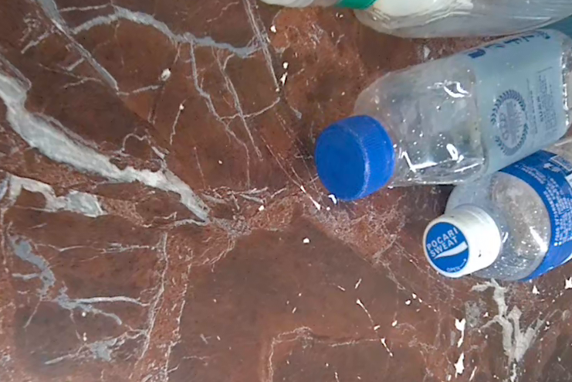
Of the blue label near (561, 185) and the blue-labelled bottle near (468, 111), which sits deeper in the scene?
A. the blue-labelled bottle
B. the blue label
B
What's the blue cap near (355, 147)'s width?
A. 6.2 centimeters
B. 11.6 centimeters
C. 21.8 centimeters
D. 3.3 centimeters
D
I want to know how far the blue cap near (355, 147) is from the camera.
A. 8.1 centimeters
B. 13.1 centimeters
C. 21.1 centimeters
C
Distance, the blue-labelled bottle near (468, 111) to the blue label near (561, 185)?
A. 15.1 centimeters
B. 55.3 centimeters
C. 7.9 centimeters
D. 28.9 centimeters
C
